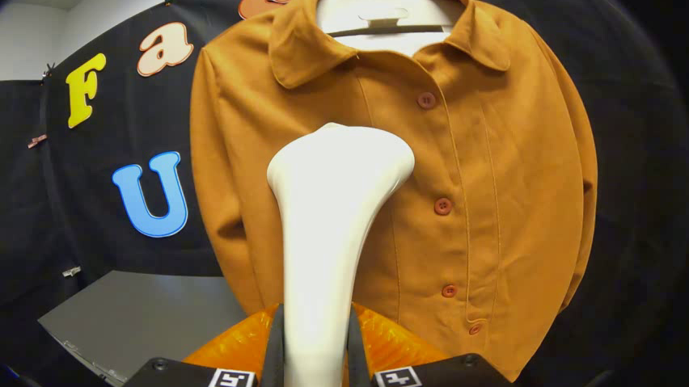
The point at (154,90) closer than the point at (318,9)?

no

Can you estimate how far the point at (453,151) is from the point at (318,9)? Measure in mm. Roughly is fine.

about 210 mm

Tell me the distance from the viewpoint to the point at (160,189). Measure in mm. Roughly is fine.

about 772 mm

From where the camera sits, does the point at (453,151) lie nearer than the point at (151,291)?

yes

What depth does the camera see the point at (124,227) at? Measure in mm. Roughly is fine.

about 788 mm

